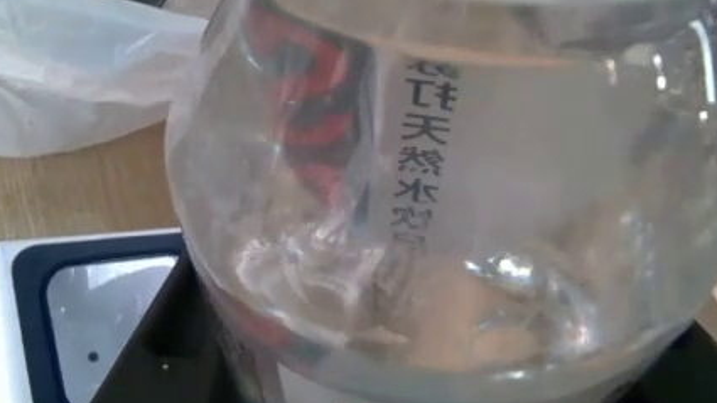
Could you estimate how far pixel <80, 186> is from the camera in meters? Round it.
0.28 metres.
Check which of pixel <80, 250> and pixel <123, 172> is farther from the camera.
Pixel <123, 172>.
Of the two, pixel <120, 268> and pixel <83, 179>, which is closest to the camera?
Pixel <120, 268>.
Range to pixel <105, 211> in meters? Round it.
0.29 metres.
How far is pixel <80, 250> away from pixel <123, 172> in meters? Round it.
0.10 metres.
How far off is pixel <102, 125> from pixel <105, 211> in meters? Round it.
0.05 metres.
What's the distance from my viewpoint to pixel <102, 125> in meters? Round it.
0.29 metres.
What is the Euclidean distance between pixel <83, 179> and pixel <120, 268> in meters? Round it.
0.08 metres.
